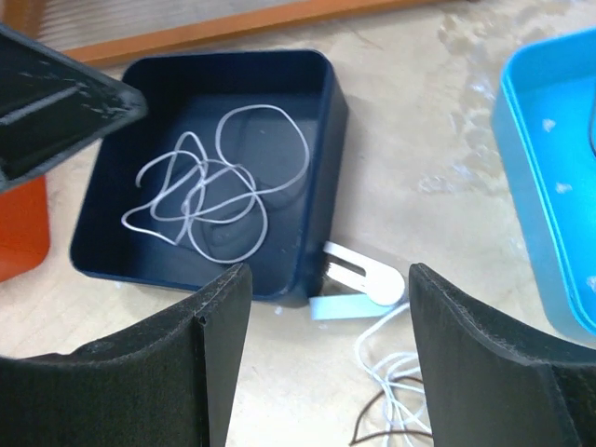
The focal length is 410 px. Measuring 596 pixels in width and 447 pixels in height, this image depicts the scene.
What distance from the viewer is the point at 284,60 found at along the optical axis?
0.314 meters

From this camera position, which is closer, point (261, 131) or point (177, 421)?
point (177, 421)

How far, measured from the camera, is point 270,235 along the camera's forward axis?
32.9 centimetres

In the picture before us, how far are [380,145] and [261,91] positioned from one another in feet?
0.398

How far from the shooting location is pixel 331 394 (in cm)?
28.1

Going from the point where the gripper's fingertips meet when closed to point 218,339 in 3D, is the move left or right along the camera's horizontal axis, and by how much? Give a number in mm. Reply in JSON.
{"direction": "left", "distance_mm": 32}

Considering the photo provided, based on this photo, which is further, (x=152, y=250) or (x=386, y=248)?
(x=152, y=250)

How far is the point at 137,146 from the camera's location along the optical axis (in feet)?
1.224

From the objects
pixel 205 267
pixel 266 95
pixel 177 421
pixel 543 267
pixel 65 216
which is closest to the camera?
pixel 177 421

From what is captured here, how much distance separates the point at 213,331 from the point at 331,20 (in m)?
0.348

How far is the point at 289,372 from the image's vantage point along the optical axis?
0.970ft

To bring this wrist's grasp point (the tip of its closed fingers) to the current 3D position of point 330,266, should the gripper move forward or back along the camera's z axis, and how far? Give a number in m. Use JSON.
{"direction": "forward", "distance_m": 0.138}

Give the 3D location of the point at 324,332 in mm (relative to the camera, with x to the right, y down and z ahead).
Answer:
(20, 80, 295)

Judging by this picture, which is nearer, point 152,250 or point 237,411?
point 237,411

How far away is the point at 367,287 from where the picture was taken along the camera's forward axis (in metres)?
0.267

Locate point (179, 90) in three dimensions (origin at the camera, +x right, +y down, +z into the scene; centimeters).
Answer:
(-11.0, -12.4, 39.1)

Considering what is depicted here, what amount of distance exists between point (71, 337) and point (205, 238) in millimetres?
149

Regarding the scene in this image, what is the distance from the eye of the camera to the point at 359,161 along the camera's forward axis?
12.75 inches

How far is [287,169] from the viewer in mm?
341

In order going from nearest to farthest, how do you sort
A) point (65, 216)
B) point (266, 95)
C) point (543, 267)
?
point (543, 267)
point (266, 95)
point (65, 216)

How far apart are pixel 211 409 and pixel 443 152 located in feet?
0.861

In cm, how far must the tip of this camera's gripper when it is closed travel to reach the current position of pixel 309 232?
11.6

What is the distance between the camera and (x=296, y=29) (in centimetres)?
38.0

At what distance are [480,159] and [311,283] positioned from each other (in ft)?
0.510

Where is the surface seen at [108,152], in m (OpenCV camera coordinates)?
(-0.152, -0.057, 0.340)

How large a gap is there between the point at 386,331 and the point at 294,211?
0.118 meters

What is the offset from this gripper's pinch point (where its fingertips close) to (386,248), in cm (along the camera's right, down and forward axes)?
(5.4, 0.1, 14.9)
